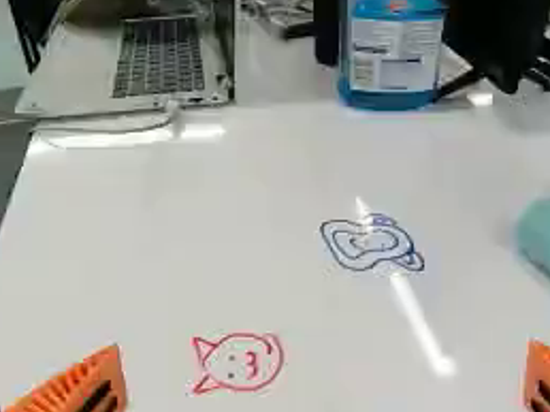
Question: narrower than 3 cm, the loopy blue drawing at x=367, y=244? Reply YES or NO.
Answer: NO.

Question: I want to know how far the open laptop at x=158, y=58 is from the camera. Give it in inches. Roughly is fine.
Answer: 25 in.

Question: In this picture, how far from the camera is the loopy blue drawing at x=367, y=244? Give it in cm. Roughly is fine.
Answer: 38 cm.

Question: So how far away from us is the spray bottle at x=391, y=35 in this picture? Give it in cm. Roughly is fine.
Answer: 51 cm.

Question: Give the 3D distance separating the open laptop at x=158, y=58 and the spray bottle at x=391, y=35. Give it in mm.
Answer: 298 mm.

